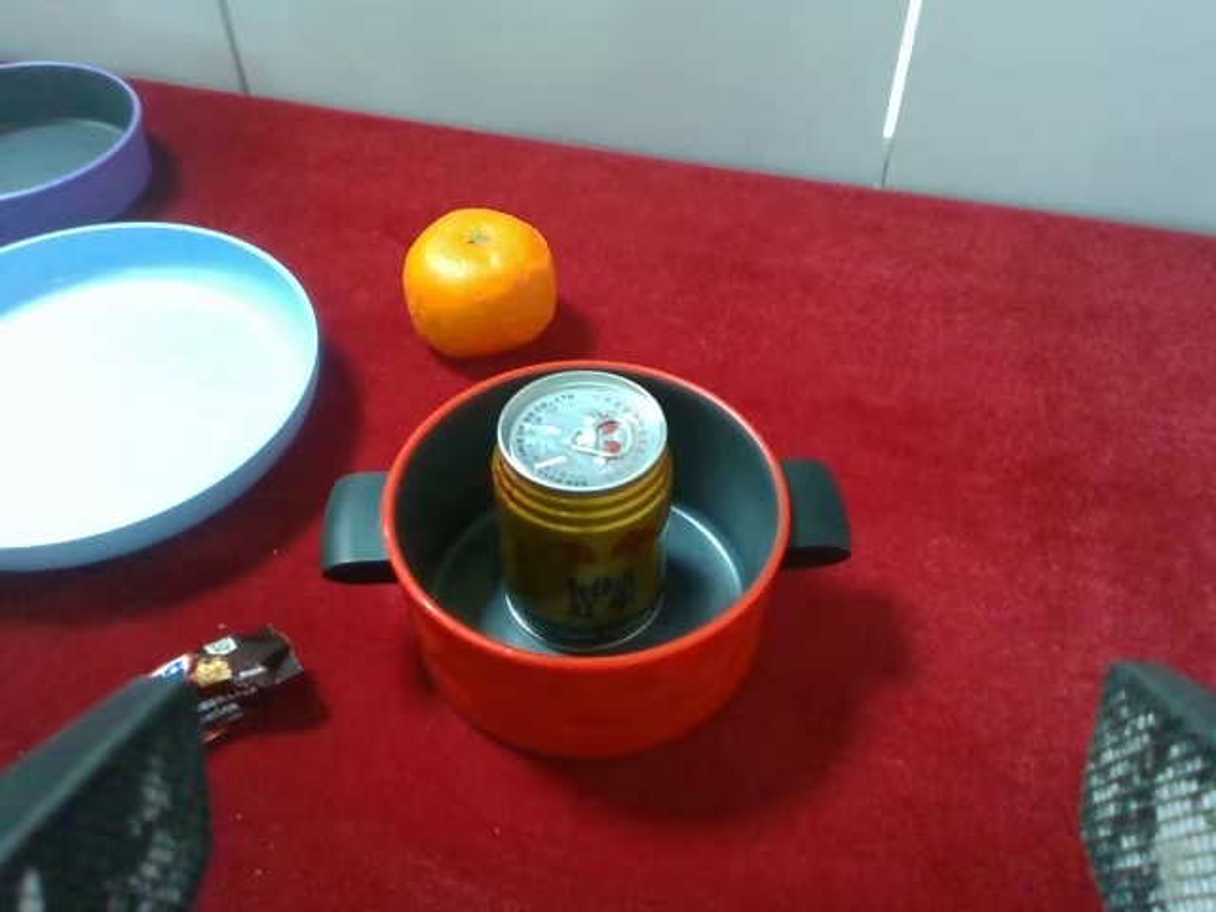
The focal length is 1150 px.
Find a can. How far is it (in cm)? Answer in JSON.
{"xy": [580, 512], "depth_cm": 38.9}
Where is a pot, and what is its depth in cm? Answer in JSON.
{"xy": [591, 684], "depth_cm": 37.2}
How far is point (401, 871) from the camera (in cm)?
39.0
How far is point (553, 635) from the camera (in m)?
0.443
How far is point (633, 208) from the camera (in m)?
0.652
